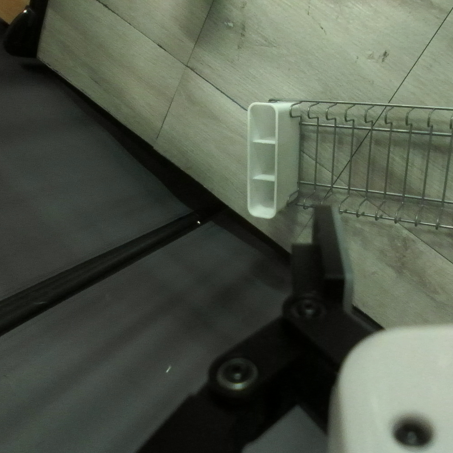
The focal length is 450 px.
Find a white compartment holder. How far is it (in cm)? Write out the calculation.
Position in the image: (273, 132)
Opposite edges: (273, 216), (274, 102)
Apparent size = √((274 - 273)² + (216 - 102)²) = 114 px
Actual size ≈ 16.0 cm
Depth = focal length × actual size / apparent size = 450 × 16.0 / 114 = 63.2 cm
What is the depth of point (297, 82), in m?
0.66
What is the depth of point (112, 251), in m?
0.68
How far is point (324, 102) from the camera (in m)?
0.66
